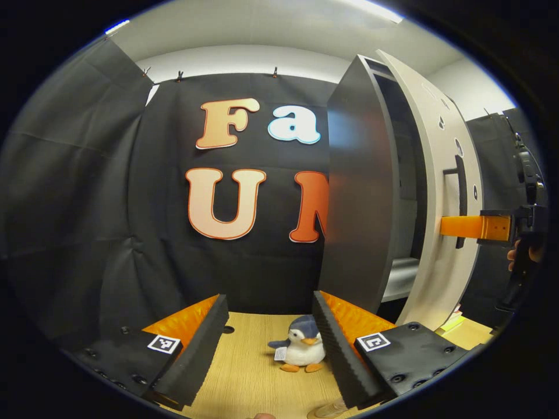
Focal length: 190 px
What's the distance between the grey cabinet seen at column 356, row 192 and the small plush penguin seen at column 301, row 348?
45.2 centimeters
Camera-to-point at column 262, row 167 range?
69.0 centimeters
What's the distance from my viewpoint to the grey cabinet seen at column 356, row 192?
39.6 centimeters
depth check: the point at column 379, row 156 beyond the point at column 153, row 311? (Y/N)
N
